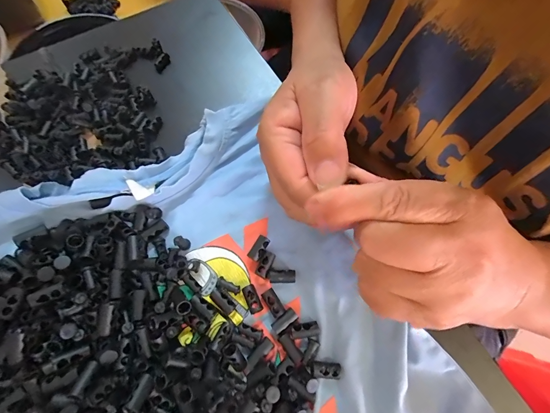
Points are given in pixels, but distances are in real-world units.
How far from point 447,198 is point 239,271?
136 millimetres

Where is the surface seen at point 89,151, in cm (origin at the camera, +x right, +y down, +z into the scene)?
(-14.7, -4.4, 22.8)

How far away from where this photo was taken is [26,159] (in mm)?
224

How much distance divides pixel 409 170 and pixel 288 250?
0.335ft

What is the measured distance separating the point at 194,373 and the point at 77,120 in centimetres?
21.5

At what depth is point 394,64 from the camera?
18.3 centimetres

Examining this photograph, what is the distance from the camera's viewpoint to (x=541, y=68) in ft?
0.491

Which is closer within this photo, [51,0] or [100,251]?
[100,251]

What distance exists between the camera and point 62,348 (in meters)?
0.167

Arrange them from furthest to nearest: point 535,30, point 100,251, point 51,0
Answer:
point 51,0 > point 100,251 > point 535,30

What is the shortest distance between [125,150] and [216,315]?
0.481 ft

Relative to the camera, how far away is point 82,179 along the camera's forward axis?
0.705ft

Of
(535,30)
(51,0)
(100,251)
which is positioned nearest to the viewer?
(535,30)

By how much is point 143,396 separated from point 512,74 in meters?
0.271

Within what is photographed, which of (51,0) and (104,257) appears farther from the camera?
(51,0)

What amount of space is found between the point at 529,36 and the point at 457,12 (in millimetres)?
39

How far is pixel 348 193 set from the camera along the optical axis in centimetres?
13.4

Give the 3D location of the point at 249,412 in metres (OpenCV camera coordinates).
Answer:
(-0.014, 0.116, 0.164)

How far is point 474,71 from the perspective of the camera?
167 mm

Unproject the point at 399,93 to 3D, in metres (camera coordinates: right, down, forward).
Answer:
(0.082, -0.075, 0.186)

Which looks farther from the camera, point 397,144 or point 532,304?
point 397,144

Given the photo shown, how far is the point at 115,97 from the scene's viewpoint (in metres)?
0.245

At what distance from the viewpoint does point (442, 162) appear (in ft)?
0.619
